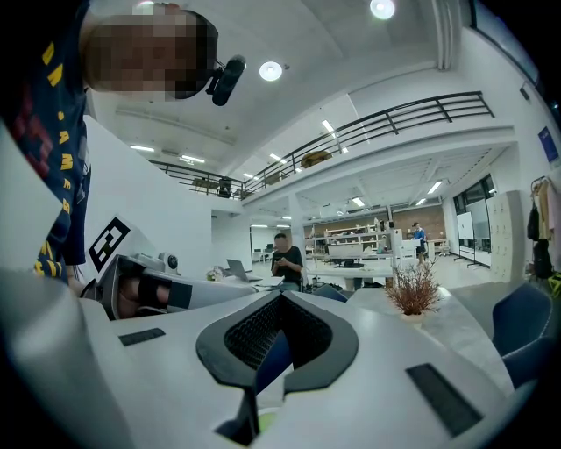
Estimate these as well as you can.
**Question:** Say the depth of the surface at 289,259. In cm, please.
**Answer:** 184 centimetres

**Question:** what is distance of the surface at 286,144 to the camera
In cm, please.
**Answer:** 533 centimetres

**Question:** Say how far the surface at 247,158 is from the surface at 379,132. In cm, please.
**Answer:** 485 centimetres

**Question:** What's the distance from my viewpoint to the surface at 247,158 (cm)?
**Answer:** 520 centimetres

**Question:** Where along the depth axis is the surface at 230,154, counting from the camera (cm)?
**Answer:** 549 centimetres

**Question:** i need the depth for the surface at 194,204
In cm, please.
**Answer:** 236 centimetres

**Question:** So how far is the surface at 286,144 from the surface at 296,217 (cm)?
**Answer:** 406 centimetres

